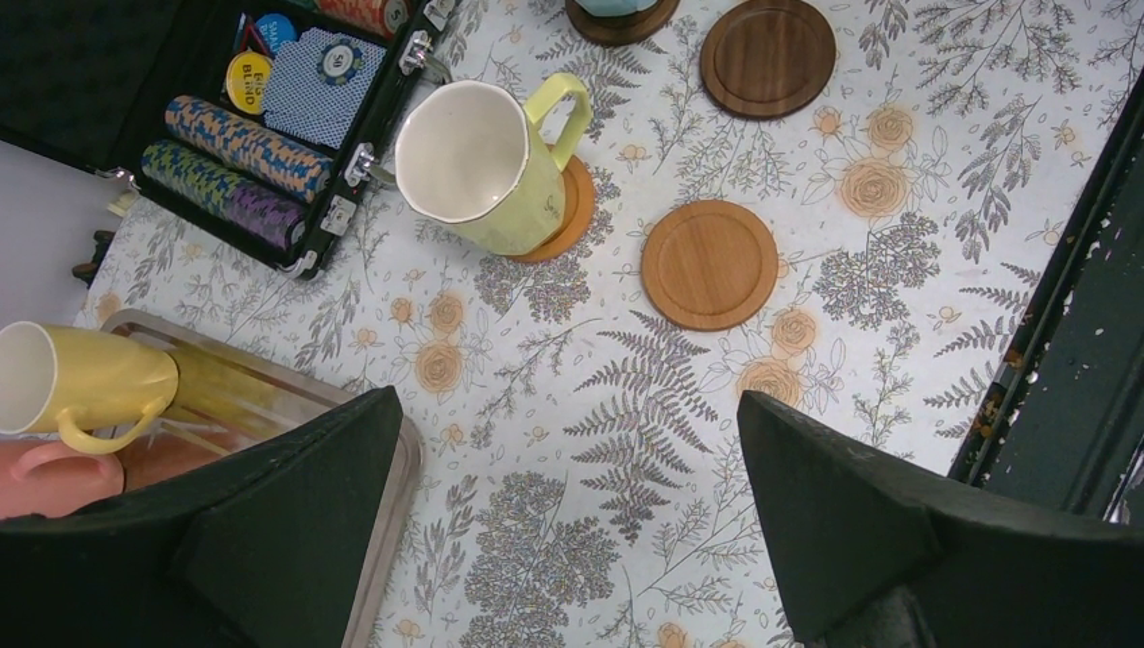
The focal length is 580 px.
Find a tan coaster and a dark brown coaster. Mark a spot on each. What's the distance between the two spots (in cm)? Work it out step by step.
Tan coaster: pixel (711, 265), depth ≈ 39.0 cm
Dark brown coaster: pixel (768, 57), depth ≈ 39.7 cm
Difference across the image ≈ 15.0 cm
Depth difference = 39.7 - 39.0 = 0.7 cm
Distance = √(difference across the image² + depth difference²) = √(15.0² + 0.7²) = 15.0 cm
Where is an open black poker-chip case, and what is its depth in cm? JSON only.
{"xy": [270, 122], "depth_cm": 47.7}
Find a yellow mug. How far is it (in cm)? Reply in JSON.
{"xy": [82, 380], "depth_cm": 41.7}
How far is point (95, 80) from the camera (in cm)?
46.5
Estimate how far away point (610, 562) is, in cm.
39.0
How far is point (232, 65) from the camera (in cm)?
49.5
